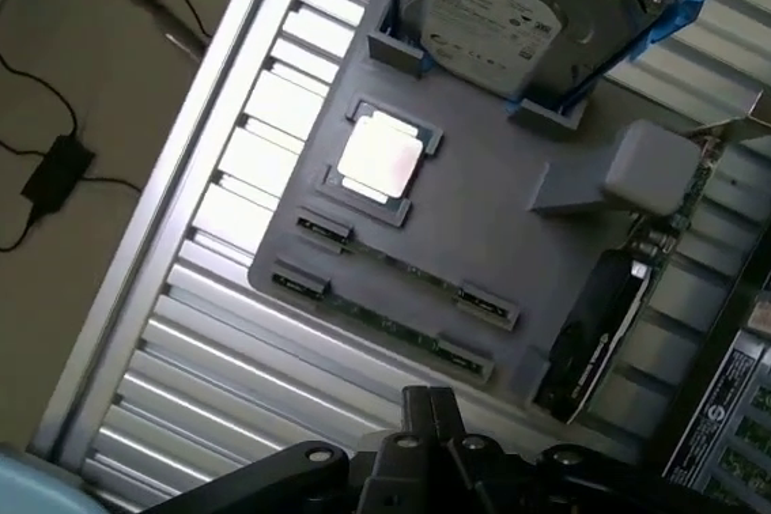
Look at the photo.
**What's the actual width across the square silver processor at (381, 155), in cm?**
Just about 4.3 centimeters.

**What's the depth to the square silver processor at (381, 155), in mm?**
Estimated at 317 millimeters.

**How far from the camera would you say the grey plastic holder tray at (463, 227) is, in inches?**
Looks like 13.0 inches.

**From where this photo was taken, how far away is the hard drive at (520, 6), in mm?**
Depth: 217 millimeters.

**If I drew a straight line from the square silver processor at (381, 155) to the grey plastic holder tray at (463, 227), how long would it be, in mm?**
67 millimeters or so.

